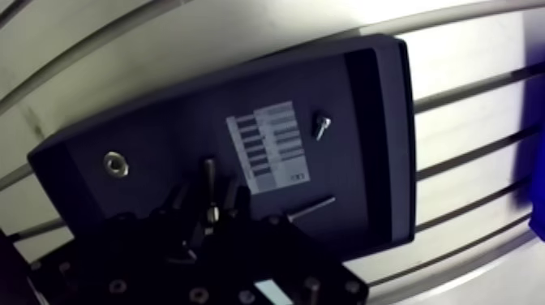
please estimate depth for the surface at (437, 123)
approximately 17.5 cm

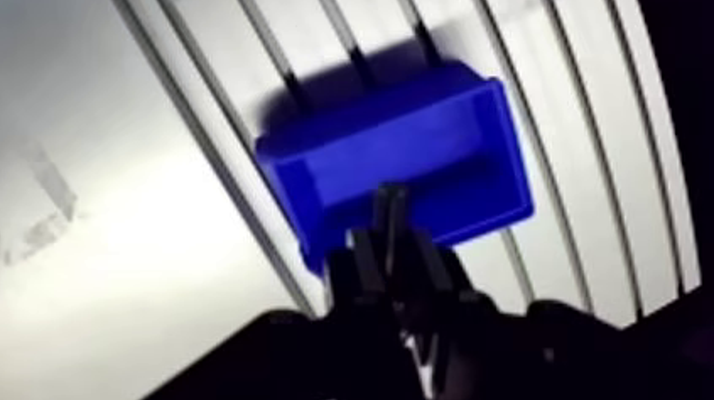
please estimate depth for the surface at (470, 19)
approximately 45.5 cm

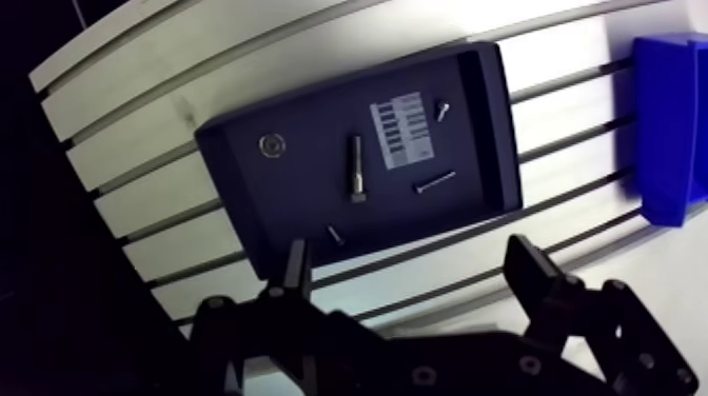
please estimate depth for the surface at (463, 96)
approximately 27.0 cm

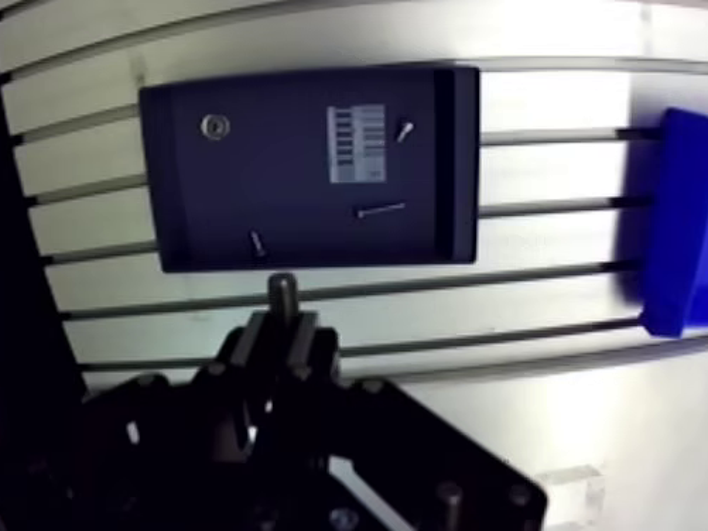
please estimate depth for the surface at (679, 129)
approximately 30.7 cm

